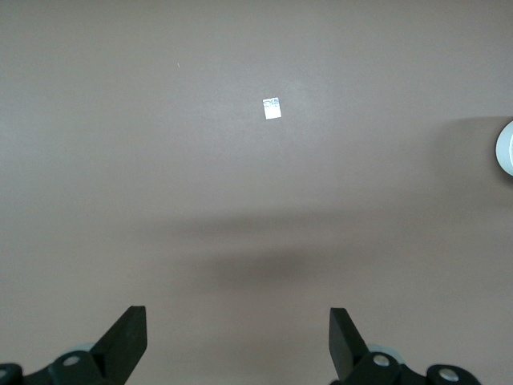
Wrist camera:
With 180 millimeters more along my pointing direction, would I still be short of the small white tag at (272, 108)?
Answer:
Yes
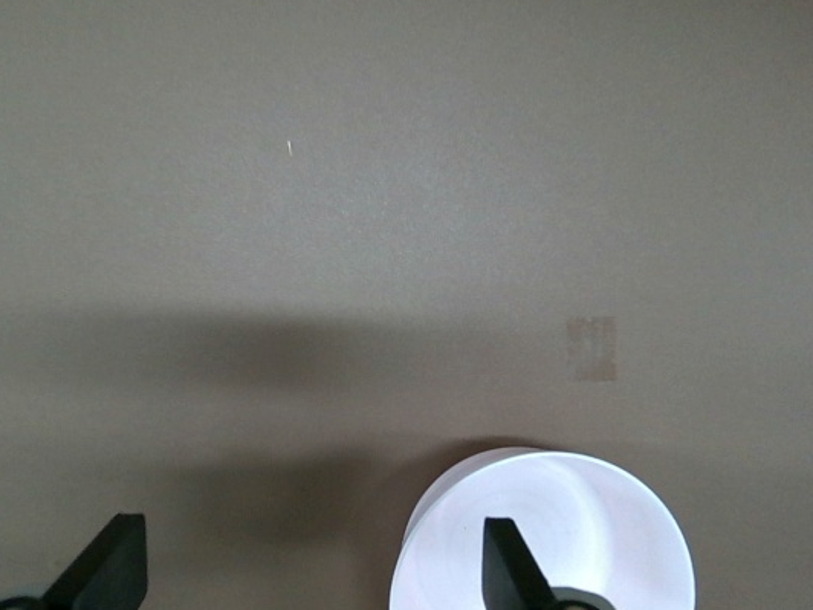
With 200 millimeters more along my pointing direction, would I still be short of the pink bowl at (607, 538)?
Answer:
No
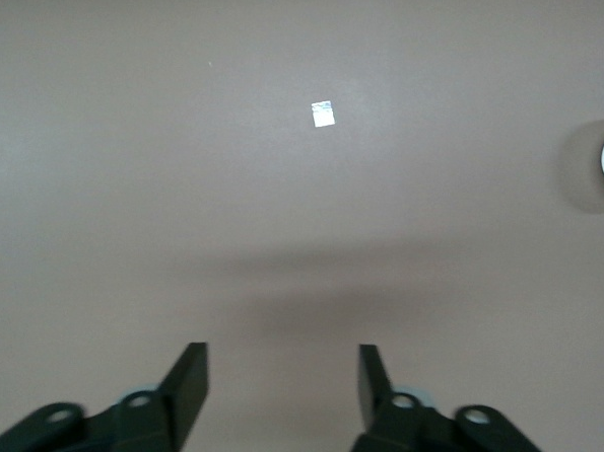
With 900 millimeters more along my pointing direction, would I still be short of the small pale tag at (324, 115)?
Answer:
No
